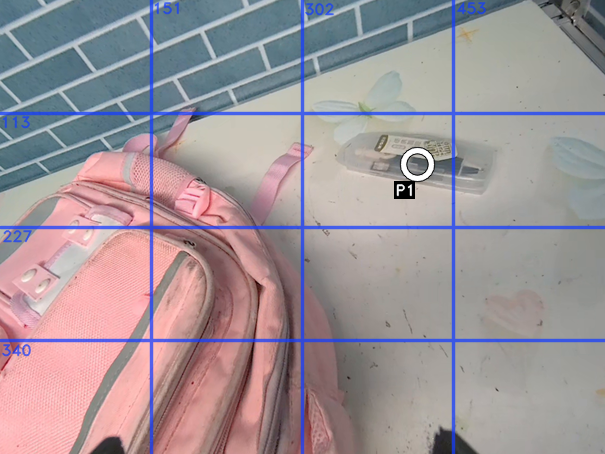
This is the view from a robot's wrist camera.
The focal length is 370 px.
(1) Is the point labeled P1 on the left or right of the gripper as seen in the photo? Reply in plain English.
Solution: The point labeled P1? right.
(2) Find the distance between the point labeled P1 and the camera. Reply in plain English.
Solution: The point labeled P1 sits about 33.8 centimeters away.
